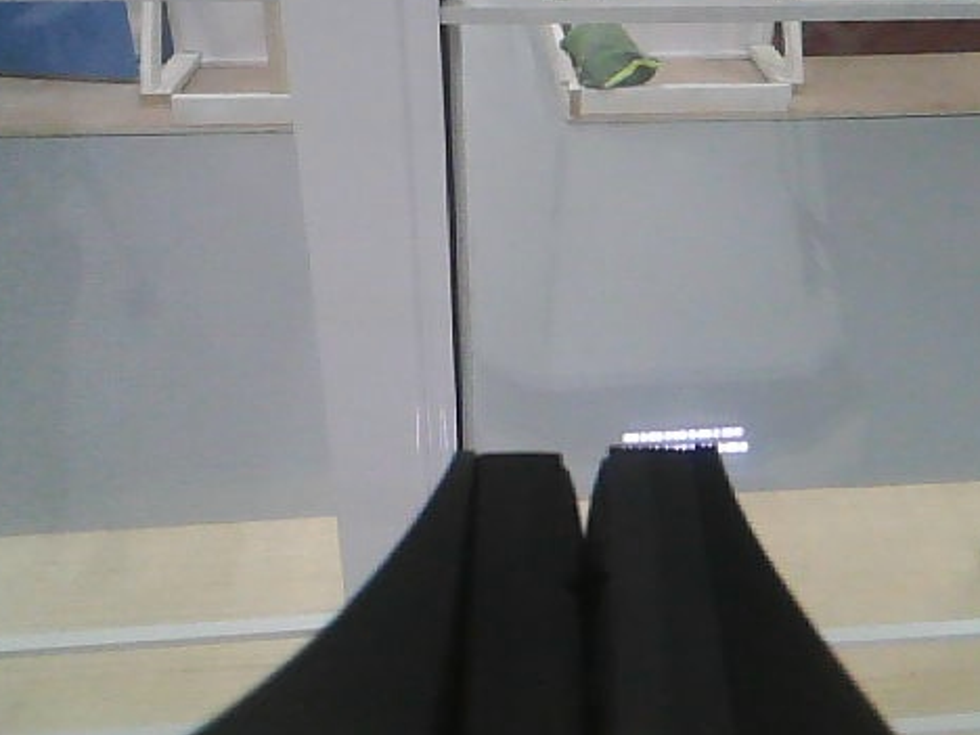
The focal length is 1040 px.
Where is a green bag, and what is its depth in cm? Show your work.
Pixel: (608, 61)
Opposite edges: (573, 27), (634, 84)
Size in the image = sqrt((634 - 573)^2 + (84 - 27)^2) = 83 px
True size: about 4.5 cm
Distance = focal length * true size / size in the image = 1040 * 4.5 / 83 = 56.4 cm
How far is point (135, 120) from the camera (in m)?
0.549
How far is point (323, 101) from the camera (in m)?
0.524
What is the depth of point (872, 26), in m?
0.554
